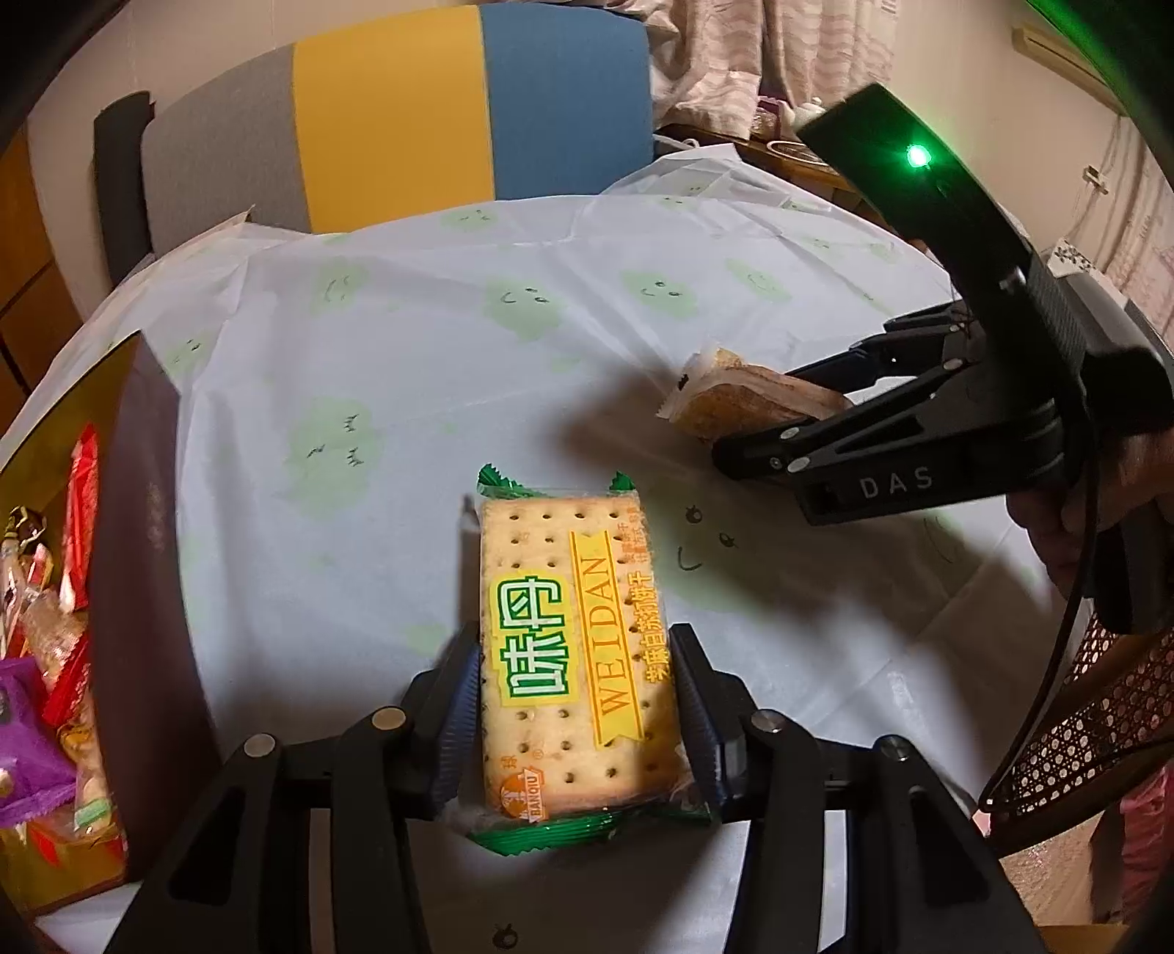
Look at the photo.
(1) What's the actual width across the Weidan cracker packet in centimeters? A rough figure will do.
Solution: 4 cm
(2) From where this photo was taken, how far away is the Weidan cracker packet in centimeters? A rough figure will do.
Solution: 10 cm
